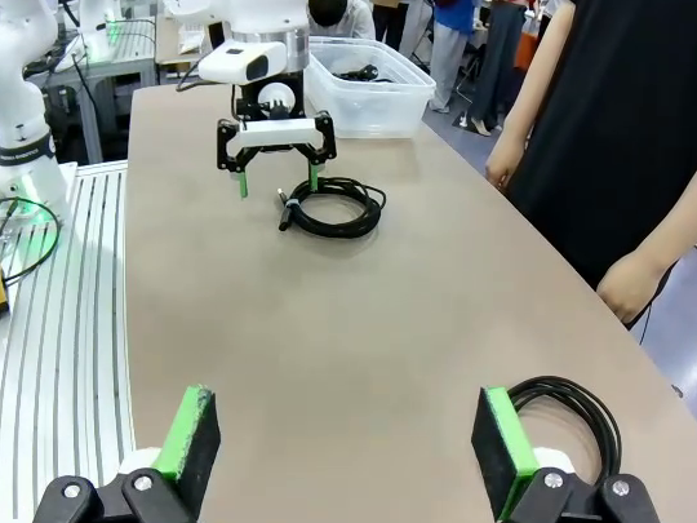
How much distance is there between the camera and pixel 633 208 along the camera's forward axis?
65.4 centimetres

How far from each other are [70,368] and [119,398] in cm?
9.6

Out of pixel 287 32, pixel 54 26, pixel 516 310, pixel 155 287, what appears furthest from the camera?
pixel 54 26

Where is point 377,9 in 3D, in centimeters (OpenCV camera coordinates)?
(25.5, -208.0, 347.4)

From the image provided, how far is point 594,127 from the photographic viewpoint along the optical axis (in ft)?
2.23

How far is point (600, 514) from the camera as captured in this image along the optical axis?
0.08 metres

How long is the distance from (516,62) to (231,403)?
3.56 m

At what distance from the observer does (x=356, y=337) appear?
48.8 centimetres

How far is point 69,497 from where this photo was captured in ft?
0.25

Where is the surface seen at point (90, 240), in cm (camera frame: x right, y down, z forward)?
(-47.4, -4.2, 77.2)

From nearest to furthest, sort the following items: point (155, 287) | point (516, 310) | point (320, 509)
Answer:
point (320, 509), point (155, 287), point (516, 310)

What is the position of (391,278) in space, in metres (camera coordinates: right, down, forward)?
(0.053, 0.020, 0.568)

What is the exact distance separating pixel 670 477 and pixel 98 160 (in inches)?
87.82

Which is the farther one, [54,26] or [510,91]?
[510,91]

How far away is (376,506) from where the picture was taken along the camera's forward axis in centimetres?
34.8

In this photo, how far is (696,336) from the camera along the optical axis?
1.91 m

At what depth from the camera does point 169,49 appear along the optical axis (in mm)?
1794

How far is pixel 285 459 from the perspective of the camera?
0.37 metres

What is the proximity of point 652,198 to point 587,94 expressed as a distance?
19.8cm

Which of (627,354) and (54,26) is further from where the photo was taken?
(54,26)

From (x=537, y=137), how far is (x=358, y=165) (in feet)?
1.16

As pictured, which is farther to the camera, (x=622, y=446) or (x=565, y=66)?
(x=565, y=66)

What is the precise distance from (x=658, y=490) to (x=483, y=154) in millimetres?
2864
